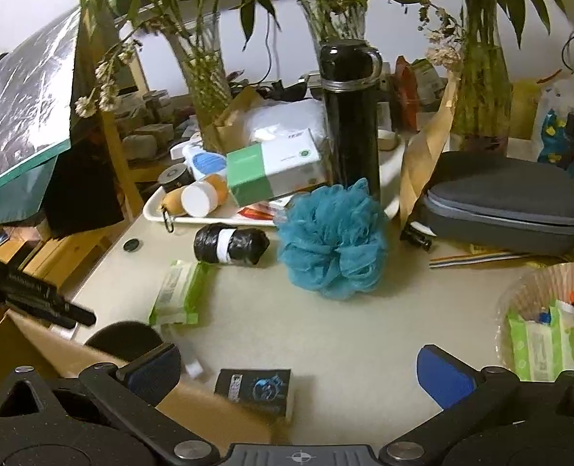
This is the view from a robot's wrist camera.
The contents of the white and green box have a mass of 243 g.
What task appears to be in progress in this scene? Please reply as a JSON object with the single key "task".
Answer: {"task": "picking up or sorting assorted items on a table with a gripper"}
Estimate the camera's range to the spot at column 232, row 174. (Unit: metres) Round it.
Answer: 0.51
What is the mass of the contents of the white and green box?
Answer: 243 g
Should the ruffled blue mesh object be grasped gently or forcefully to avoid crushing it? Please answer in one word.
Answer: Gently
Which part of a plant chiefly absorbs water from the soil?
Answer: The roots
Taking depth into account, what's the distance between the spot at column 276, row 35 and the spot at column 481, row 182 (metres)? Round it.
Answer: 0.90
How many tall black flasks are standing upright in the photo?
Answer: One flask
